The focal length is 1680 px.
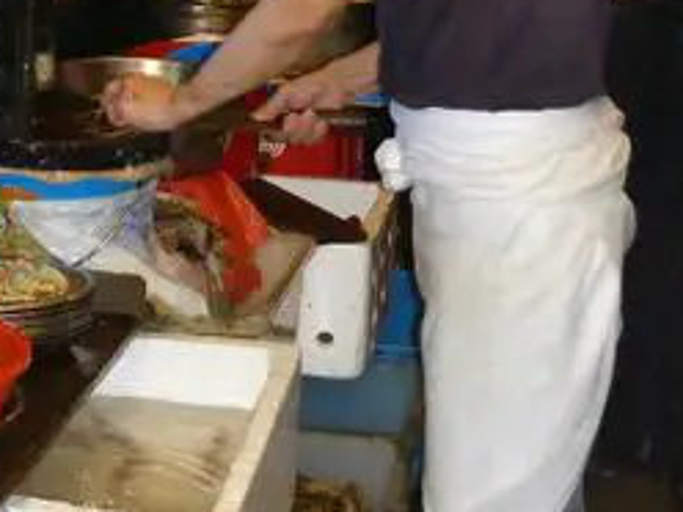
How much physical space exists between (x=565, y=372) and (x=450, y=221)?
0.33 metres

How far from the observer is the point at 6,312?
2498mm

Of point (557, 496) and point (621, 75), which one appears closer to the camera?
point (557, 496)

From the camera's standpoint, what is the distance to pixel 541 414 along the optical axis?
9.86 ft

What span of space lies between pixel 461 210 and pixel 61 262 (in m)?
0.70

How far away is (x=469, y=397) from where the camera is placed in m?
3.02

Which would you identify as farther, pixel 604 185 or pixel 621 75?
pixel 621 75

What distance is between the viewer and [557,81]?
9.44 feet

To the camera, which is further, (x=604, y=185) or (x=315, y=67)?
(x=315, y=67)

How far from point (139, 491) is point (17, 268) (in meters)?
0.41

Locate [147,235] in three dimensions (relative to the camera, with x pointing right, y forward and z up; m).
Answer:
(-0.35, 3.01, 0.04)

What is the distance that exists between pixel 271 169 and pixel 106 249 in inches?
41.4

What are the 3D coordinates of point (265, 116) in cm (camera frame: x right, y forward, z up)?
(-15, 340, 28)

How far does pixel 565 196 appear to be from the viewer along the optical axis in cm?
293

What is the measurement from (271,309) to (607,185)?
2.11 ft

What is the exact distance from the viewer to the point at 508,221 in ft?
9.59

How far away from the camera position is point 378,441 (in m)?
3.62

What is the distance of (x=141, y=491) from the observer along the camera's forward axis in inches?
104

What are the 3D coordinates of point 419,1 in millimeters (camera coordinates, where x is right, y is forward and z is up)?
(133, 2831, 432)

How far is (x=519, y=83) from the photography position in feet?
9.38

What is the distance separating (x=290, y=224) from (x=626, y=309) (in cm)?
124
